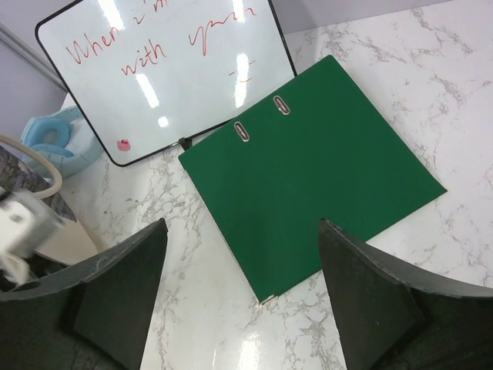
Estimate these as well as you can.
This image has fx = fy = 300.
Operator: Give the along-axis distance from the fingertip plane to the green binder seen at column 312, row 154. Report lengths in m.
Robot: 0.265 m
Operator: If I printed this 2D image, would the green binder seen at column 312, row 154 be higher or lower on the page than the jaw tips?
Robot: higher
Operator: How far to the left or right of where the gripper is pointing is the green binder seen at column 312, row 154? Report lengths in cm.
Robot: 11.0 cm right
